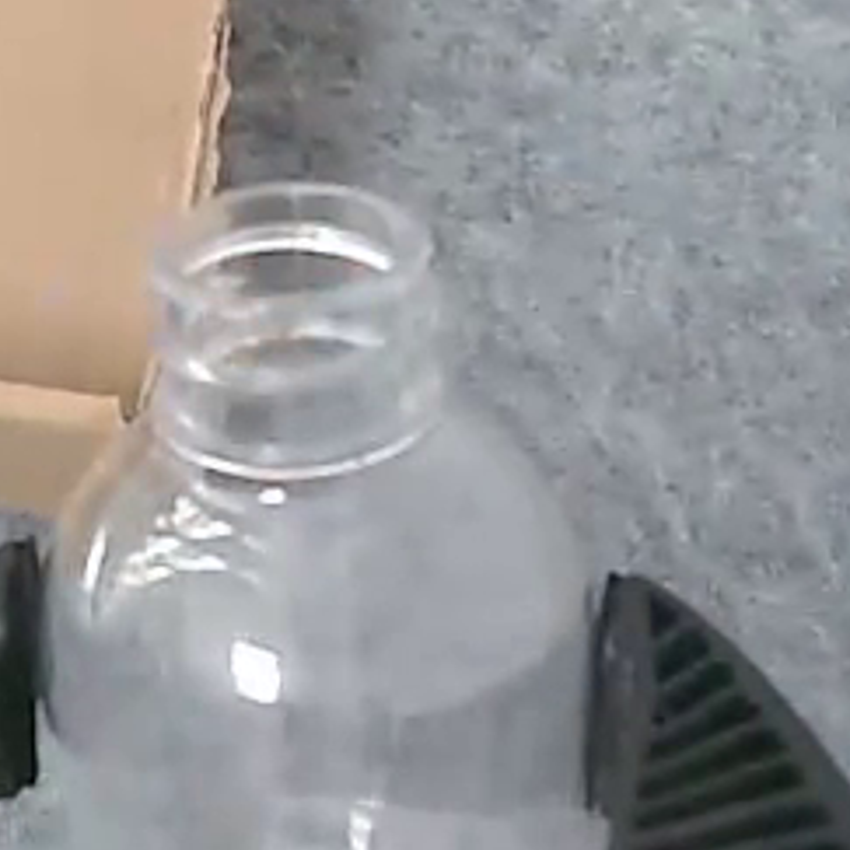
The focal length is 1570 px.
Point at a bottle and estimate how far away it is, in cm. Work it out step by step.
Position in the image: (316, 589)
Opposite edges: (50, 718), (587, 674)
Apparent size = sqrt((587 - 50)**2 + (718 - 674)**2) = 539 px
Physical size ~ 4.4 cm
Depth = focal length * physical size / apparent size = 1570 * 4.4 / 539 = 12.8 cm
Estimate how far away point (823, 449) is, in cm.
26.1
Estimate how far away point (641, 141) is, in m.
0.285
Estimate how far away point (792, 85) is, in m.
0.291
